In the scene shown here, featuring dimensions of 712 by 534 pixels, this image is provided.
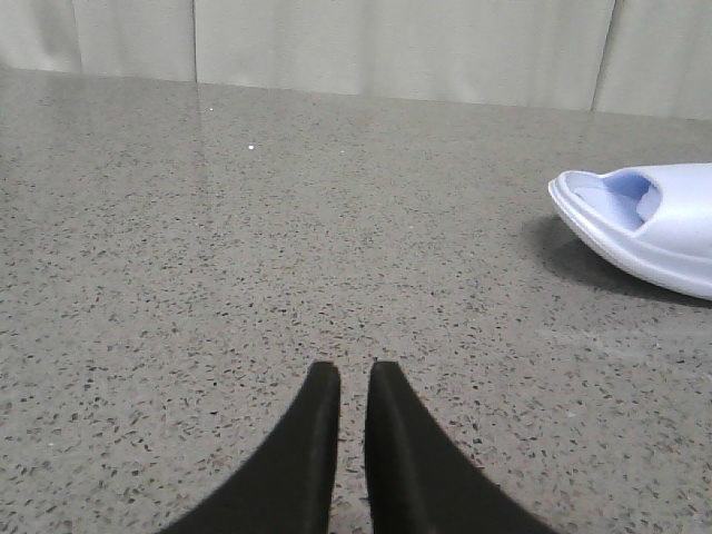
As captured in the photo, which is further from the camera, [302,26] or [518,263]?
[302,26]

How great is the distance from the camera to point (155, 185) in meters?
0.356

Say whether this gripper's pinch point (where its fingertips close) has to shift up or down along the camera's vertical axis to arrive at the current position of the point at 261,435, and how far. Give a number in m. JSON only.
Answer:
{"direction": "down", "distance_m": 0.032}

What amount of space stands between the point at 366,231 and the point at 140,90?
1.134 ft

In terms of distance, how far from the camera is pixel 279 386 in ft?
0.678

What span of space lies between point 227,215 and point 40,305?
114 mm

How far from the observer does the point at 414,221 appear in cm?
33.7

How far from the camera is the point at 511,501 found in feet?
0.228

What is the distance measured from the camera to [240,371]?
0.698 ft

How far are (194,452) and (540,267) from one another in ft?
0.663

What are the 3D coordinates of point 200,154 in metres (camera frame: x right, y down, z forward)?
(-0.117, -0.068, 0.411)

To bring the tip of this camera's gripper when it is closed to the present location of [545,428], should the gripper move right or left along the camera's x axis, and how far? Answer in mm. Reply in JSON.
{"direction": "right", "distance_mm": 68}

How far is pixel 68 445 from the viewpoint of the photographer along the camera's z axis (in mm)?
178

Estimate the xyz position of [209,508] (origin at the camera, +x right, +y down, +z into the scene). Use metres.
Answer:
(-0.017, 0.031, 0.064)

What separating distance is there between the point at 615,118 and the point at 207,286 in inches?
19.66

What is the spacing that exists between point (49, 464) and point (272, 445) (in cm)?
13.0

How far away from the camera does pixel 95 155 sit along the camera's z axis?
39.2 centimetres

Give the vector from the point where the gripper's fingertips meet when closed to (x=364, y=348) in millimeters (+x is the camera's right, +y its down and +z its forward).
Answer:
(4, 10, 113)

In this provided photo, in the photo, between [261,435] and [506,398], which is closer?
[261,435]

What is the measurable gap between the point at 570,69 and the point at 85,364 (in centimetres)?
55.8

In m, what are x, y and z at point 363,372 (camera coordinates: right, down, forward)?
(0.003, 0.050, 0.217)

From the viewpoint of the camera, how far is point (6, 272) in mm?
259

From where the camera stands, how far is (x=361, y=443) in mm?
187

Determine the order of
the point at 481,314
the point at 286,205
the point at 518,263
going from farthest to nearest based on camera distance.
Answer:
1. the point at 286,205
2. the point at 518,263
3. the point at 481,314

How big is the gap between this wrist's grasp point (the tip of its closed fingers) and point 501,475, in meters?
0.090

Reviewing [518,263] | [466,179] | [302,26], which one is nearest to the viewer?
[518,263]

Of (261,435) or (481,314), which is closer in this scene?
(261,435)
